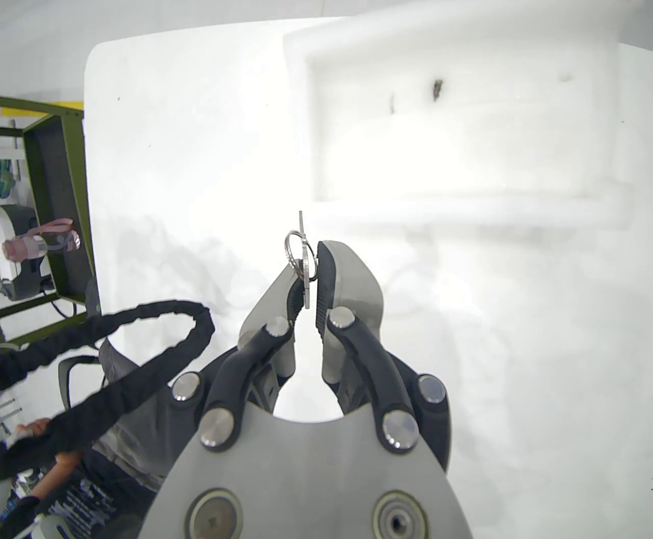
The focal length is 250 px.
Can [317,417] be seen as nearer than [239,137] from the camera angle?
No

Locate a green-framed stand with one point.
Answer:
(51,153)

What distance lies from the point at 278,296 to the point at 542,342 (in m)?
0.267

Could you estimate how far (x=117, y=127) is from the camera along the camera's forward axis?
1.204ft

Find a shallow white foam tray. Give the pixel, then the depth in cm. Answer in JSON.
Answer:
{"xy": [459, 204], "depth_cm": 20.8}

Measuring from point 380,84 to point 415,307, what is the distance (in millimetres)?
216

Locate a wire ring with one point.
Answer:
[293, 247]

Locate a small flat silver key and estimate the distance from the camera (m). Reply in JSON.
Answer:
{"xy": [306, 293], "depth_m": 0.116}

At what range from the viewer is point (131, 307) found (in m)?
0.459

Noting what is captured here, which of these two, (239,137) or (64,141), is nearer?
(239,137)

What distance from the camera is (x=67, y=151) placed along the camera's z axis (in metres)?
0.679

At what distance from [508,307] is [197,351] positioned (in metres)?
0.335

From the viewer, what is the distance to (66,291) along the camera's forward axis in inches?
36.00

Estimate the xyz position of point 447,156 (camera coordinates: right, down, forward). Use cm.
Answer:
(10.9, -8.5, 20.2)

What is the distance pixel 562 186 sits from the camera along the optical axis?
0.577 ft

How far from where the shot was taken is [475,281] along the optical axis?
9.06 inches

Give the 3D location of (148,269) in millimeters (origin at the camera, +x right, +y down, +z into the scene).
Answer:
(-292, 22, 412)

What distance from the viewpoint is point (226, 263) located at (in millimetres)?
344

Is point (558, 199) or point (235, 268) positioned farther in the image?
point (235, 268)

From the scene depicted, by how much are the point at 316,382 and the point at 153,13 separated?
4.984 ft

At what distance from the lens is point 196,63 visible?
288mm
